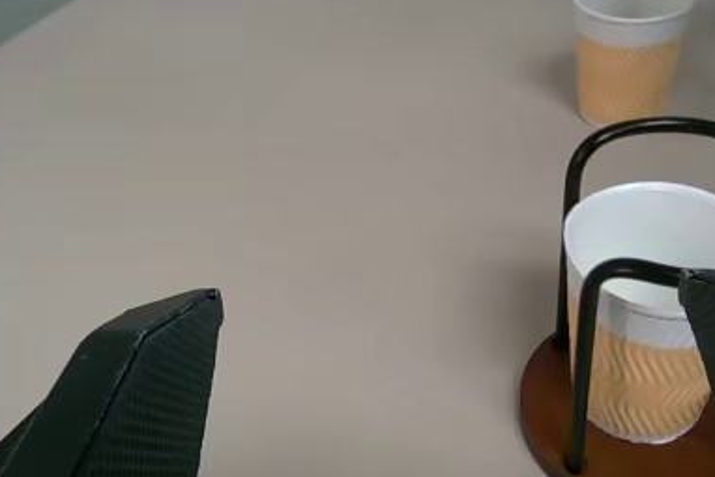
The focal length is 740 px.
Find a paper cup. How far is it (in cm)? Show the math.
Location: (618, 57)
Edge pixels: (578, 50), (680, 45)
Size in pixels = √((680 - 578)² + (50 - 45)²) = 102 px
Physical size ≈ 5.7 cm
Distance from the camera = focal length × physical size / size in pixels = 740 × 5.7 / 102 = 41.4 cm
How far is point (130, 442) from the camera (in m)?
0.071
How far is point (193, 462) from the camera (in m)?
0.091
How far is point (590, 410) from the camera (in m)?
0.285
